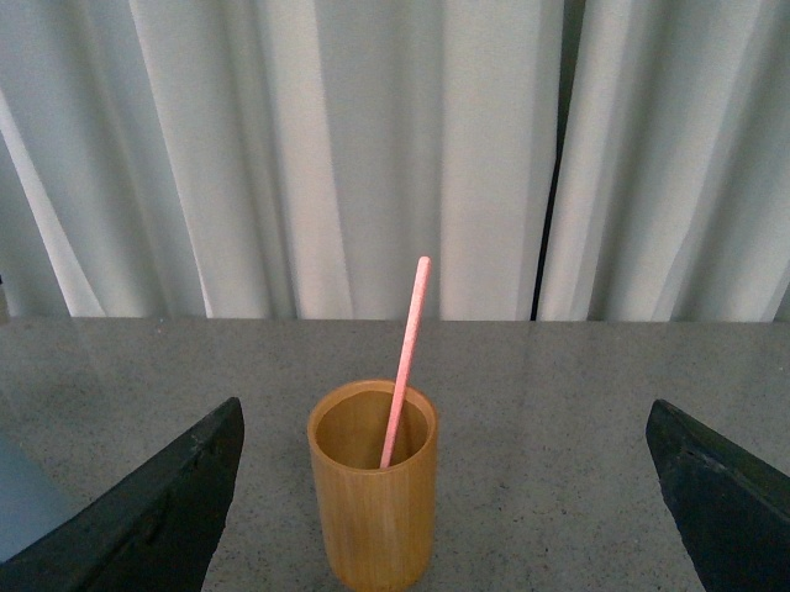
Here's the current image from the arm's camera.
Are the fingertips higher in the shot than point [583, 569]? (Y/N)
Y
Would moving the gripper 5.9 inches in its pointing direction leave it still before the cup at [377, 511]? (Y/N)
N
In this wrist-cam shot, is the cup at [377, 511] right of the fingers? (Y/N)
N
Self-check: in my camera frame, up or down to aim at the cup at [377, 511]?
down
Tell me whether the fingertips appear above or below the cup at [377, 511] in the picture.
above
